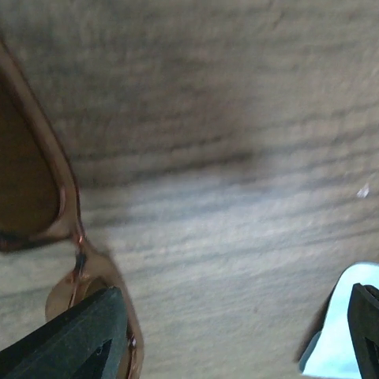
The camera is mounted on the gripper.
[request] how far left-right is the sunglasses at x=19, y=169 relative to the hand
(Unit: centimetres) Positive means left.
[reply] 7.3
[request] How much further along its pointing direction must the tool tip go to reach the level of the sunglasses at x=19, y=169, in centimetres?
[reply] 2.5
